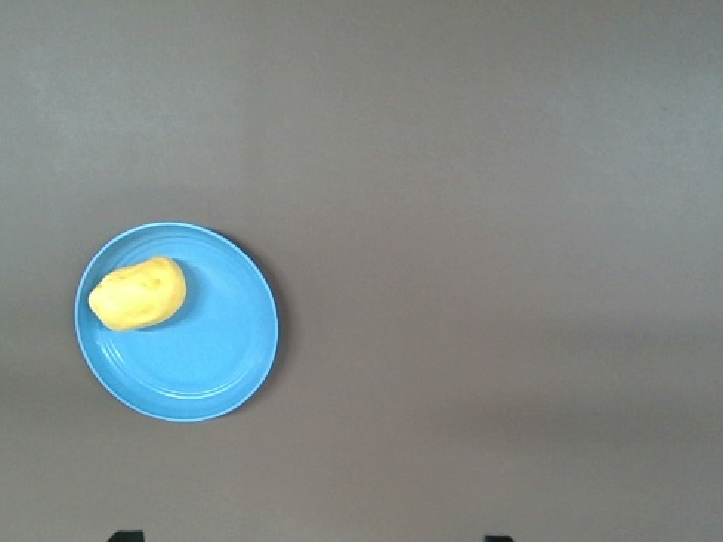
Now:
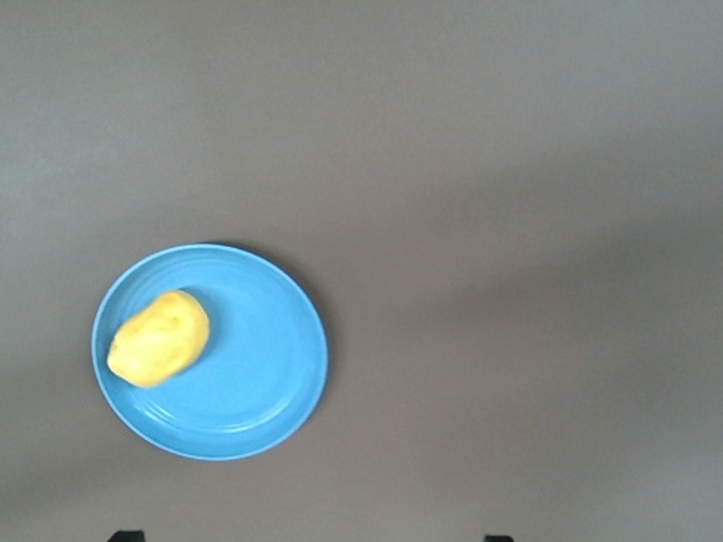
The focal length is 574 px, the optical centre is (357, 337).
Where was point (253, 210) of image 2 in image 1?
[256, 216]
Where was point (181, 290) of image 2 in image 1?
[173, 260]
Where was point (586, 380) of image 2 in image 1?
[489, 459]
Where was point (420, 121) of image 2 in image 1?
[416, 193]
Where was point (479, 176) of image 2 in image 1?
[451, 254]
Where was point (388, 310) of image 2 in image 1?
[339, 339]
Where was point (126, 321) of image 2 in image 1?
[118, 269]
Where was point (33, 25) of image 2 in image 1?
[135, 13]
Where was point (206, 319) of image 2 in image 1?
[184, 291]
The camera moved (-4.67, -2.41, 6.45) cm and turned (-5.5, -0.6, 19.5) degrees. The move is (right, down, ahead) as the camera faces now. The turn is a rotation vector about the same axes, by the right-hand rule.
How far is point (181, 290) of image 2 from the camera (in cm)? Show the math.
In image 1: (173, 260)
Lens distortion: small
Corrected for the turn = (173, 260) rotated by (5.5, 0.6, -19.5) degrees = (153, 270)
Shift in x = 153 - 181 = -28 px
Pixels from centre = 153 - 357 = -204 px
Depth = (focal length · move right - pixels from centre · move ahead) / shift = (574 · (-4.67) - (-204) · 6.45) / (-28) = (-2680.58 - (-1315.8)) / (-28) = -1364.78 / (-28) = 48.7 cm
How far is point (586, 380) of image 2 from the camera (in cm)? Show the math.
In image 1: (489, 459)
Lens distortion: small
Corrected for the turn = (489, 459) rotated by (5.5, 0.6, -19.5) degrees = (517, 352)
Shift in x = 517 - 586 = -69 px
Pixels from centre = 517 - 357 = 160 px
Depth = (focal length · move right - pixels from centre · move ahead) / shift = (574 · (-4.67) - 160 · 6.45) / (-69) = (-2680.58 - 1032) / (-69) = -3712.58 / (-69) = 53.8 cm
